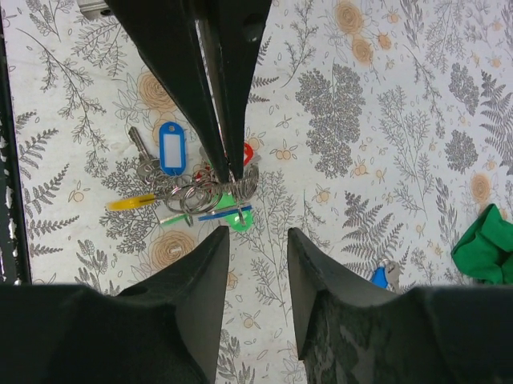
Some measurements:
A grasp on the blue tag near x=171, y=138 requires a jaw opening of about 21 mm.
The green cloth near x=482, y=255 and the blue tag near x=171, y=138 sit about 411 mm from each other.
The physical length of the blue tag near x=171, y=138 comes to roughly 48 mm.
